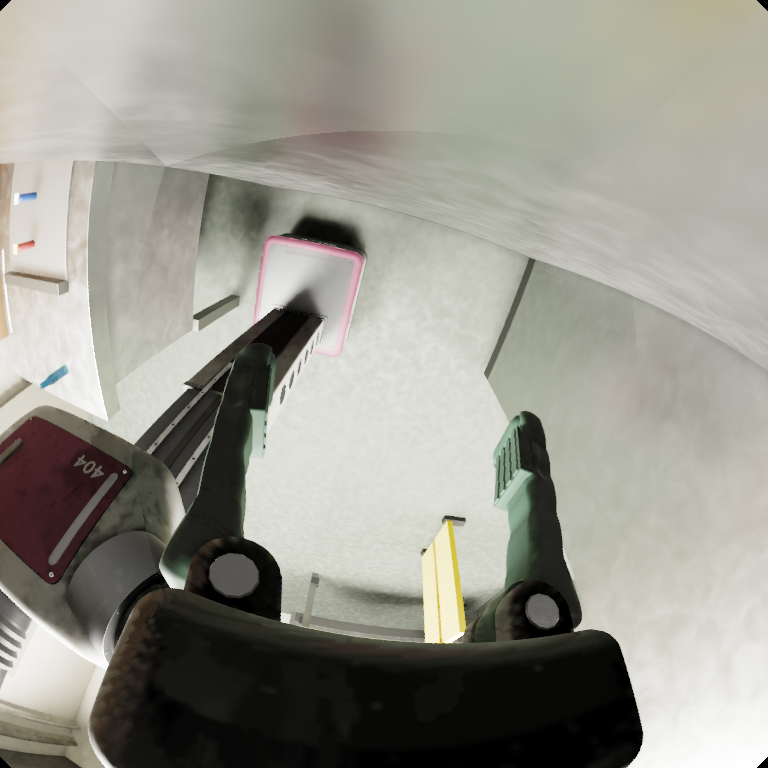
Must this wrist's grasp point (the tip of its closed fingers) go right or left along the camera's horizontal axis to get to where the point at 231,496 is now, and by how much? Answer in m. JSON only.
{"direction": "left", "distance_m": 0.039}

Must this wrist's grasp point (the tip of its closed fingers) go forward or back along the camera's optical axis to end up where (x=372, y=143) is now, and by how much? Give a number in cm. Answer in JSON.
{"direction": "forward", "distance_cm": 5.7}

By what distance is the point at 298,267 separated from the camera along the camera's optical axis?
109.9 centimetres

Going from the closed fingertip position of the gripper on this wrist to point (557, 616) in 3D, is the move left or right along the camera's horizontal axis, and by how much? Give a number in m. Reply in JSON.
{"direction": "right", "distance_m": 0.034}

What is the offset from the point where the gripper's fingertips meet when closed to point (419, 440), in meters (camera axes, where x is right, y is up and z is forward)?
(0.191, -0.300, 1.609)

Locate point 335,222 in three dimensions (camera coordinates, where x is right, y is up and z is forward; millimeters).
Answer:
(-204, 680, 1233)

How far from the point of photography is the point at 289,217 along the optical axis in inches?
48.11

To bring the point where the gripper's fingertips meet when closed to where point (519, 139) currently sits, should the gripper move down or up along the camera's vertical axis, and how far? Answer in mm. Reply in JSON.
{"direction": "up", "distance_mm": 119}

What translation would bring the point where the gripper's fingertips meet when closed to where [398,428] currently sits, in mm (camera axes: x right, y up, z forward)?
(73, -228, 1576)

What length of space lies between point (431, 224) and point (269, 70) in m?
1.286

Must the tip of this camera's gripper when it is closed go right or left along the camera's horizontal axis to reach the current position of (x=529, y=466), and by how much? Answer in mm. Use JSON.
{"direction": "right", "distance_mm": 47}

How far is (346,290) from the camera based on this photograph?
44.78 inches

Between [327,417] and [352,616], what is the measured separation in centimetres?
281.7

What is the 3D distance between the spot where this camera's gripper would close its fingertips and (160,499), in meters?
0.239

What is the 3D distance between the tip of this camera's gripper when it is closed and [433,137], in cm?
15.3

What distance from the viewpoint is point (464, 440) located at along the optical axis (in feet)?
5.698

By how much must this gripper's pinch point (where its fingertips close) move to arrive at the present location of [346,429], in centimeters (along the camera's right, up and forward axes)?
(-20.7, -23.7, 159.1)

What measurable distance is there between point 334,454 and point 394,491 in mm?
459

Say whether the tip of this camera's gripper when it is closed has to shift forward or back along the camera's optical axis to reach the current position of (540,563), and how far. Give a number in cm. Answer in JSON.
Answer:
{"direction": "back", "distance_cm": 6.7}

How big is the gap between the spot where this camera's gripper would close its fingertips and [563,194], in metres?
0.175
